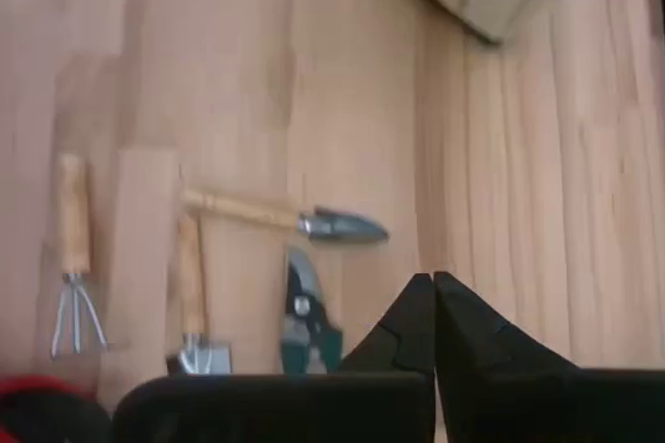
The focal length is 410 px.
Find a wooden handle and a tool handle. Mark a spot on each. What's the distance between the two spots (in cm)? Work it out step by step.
Wooden handle: at (74, 194), depth ≈ 30.2 cm
Tool handle: at (242, 210), depth ≈ 32.3 cm
Difference in the image plane ≈ 12.1 cm
Depth difference = 32.3 - 30.2 = 2.1 cm
Distance = √(difference in the image plane² + depth difference²) = √(12.1² + 2.1²) = 12.3 cm
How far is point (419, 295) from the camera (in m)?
0.088
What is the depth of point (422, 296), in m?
0.087
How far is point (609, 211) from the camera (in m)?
0.394
